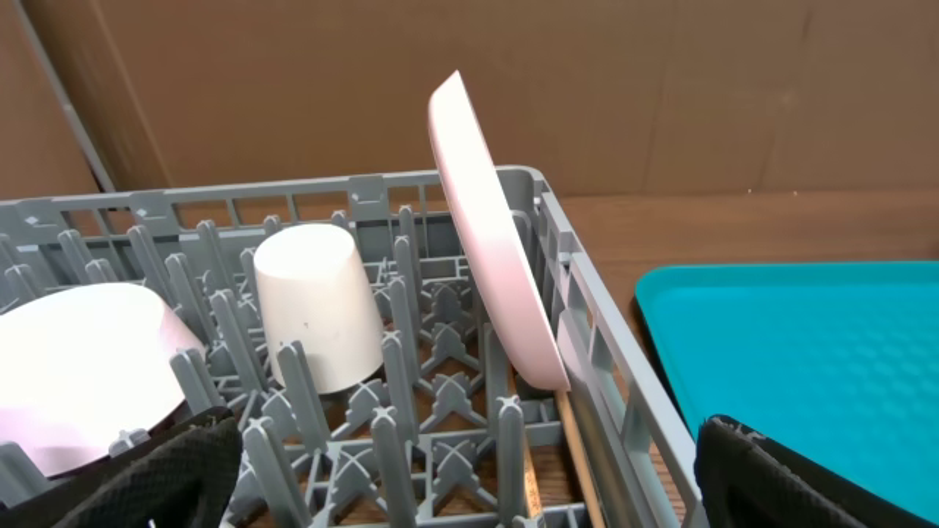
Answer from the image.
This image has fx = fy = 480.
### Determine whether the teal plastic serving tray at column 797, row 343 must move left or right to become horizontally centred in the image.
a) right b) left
b

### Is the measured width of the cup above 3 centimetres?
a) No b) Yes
b

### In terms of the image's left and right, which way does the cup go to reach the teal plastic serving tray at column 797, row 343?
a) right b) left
a

